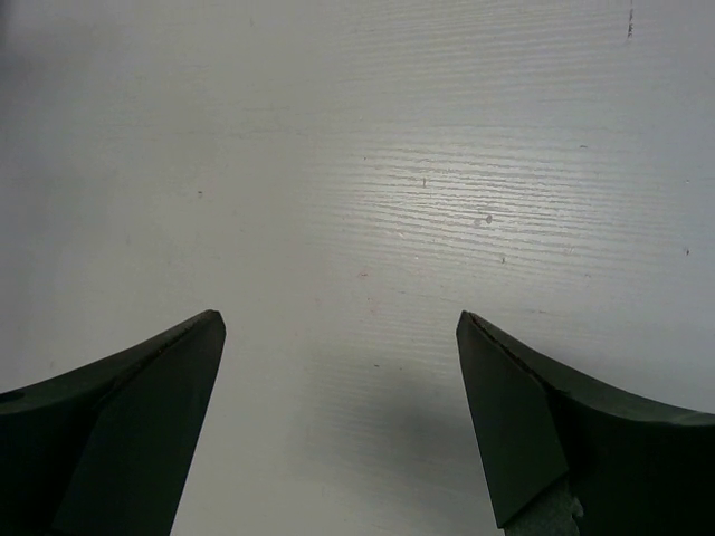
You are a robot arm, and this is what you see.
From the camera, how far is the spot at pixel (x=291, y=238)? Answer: Roughly 27.0cm
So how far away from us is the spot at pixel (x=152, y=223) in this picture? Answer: Roughly 30.6cm
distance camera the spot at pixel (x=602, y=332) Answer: Roughly 21.1cm
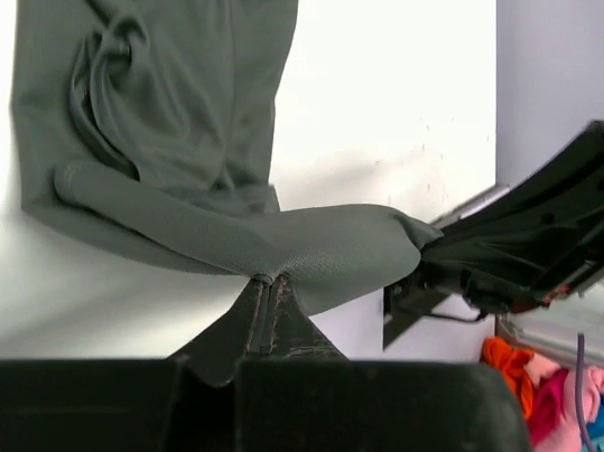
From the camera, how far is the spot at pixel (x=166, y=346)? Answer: Roughly 33.5cm
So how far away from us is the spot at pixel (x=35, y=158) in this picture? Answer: Roughly 25.3cm
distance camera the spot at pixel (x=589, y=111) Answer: Roughly 67.2cm
